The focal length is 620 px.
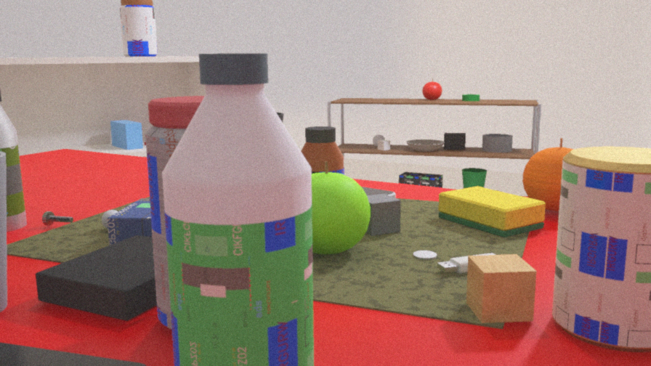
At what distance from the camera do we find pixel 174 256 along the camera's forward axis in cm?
26.8

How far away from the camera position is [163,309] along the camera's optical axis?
14.98 inches

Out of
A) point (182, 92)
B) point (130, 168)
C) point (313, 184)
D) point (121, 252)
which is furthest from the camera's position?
point (182, 92)

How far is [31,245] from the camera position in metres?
0.56

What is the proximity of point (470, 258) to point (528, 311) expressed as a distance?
0.05 meters

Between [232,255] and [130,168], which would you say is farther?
[130,168]

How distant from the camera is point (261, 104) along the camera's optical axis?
0.27m

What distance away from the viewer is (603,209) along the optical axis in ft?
1.13

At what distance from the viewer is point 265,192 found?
0.25 metres

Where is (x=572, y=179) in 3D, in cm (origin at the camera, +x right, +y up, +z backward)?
(14.4, 0.2, -36.0)

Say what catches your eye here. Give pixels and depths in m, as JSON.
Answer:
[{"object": "bottle", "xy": [239, 227], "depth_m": 0.253}, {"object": "coin", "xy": [424, 255], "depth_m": 0.519}, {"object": "block", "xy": [383, 215], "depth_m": 0.583}, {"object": "bolt", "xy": [51, 218], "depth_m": 0.624}]

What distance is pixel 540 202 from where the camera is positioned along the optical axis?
0.60 m

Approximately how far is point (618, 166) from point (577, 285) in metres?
0.07

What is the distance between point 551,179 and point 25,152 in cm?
135.0

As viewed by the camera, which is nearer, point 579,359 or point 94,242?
point 579,359

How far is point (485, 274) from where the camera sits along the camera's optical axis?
38.6 cm

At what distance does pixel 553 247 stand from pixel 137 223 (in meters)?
0.37

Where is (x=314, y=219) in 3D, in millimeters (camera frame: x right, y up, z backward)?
(-8, -30, -496)
